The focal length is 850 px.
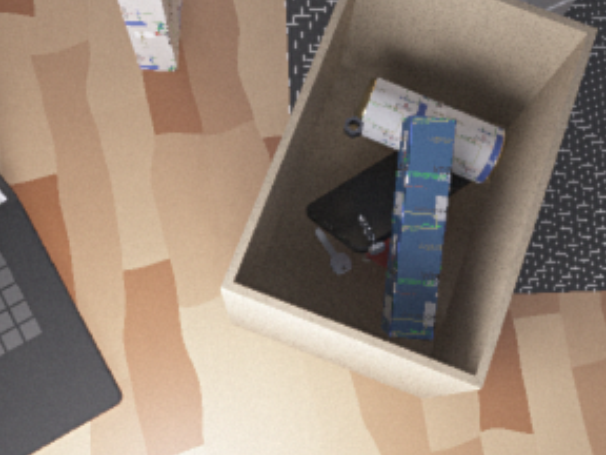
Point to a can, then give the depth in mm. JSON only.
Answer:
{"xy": [400, 104], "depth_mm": 750}

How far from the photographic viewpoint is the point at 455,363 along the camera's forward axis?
0.697 meters

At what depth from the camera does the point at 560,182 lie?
34.56 inches

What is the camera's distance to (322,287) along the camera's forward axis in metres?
0.837

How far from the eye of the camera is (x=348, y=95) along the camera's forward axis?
885mm

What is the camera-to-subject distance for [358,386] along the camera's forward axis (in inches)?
32.32

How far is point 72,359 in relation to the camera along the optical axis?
80.1cm

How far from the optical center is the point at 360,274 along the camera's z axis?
0.842m

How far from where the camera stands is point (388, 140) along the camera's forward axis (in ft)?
2.504
